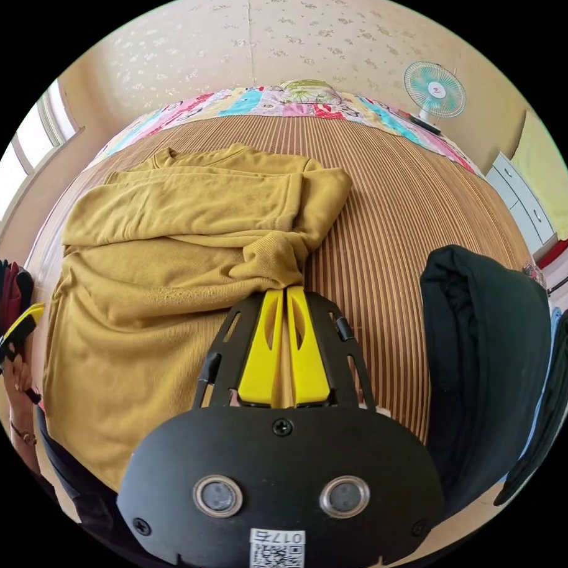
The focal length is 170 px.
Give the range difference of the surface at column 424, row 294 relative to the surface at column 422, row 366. 3.8 centimetres
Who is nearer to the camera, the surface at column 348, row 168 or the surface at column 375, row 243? the surface at column 375, row 243
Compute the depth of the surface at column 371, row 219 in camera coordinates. 27.7 centimetres
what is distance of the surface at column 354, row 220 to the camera 27.4 centimetres
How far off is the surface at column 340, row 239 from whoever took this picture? 25.6 centimetres
